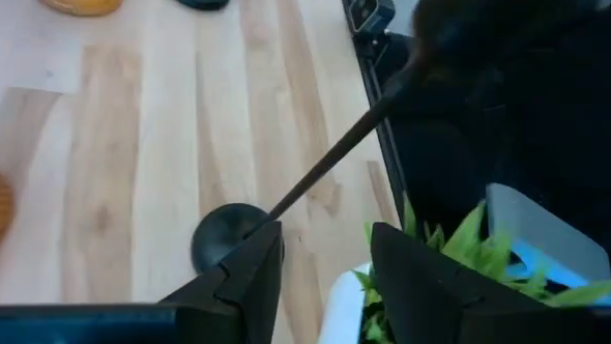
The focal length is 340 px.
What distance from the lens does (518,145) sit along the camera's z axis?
0.64 metres

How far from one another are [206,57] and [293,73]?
0.293 ft

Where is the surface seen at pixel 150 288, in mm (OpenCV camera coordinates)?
(-101, 76, 214)

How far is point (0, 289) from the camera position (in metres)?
0.18

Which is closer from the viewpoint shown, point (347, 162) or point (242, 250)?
point (242, 250)

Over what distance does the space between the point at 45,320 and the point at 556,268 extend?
0.63 meters

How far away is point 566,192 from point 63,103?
2.404 ft

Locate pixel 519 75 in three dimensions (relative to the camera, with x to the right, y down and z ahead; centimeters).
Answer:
(40.4, -18.3, 64.0)

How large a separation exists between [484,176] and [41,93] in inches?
26.34

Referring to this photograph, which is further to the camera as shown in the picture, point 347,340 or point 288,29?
point 288,29

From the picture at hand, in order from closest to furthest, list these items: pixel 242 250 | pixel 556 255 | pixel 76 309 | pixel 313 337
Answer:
1. pixel 76 309
2. pixel 242 250
3. pixel 313 337
4. pixel 556 255

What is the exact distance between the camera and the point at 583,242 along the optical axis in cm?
54.9

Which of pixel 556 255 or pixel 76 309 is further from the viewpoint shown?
pixel 556 255

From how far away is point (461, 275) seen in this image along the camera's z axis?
2.75 inches

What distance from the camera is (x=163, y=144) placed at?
0.26 metres

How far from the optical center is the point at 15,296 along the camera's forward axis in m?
0.18

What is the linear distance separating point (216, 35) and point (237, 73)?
0.05 m

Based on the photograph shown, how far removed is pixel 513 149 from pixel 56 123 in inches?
28.19

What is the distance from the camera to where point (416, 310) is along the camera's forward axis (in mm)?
75

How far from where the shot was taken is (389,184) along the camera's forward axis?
13.56 inches

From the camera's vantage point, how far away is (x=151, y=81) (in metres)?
0.28

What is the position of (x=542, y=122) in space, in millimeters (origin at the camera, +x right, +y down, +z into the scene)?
(422, -88, 605)

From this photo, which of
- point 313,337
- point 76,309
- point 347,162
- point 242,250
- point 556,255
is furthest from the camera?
point 556,255
